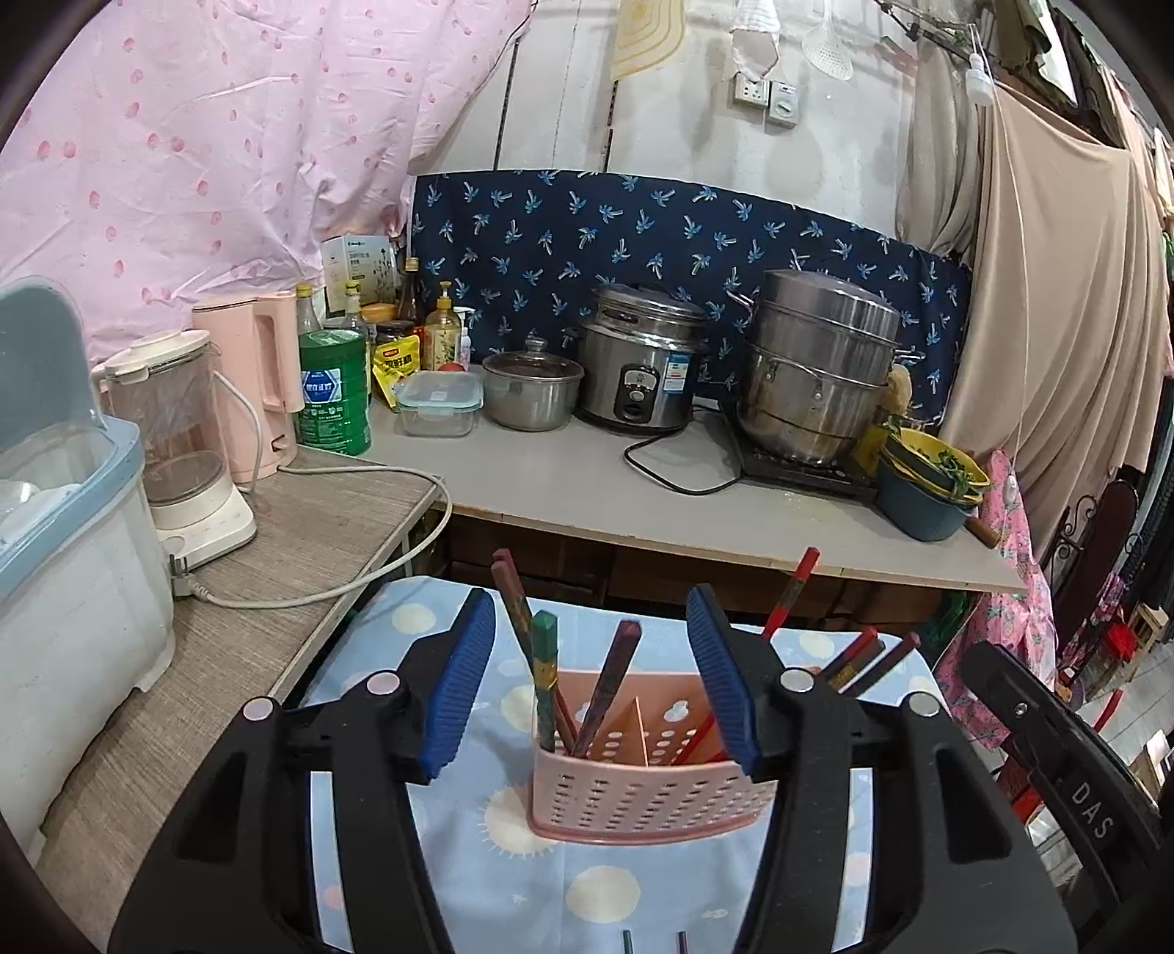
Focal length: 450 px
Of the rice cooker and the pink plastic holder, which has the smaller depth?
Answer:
The pink plastic holder is closer.
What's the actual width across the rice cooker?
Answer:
That'd be about 23 cm.
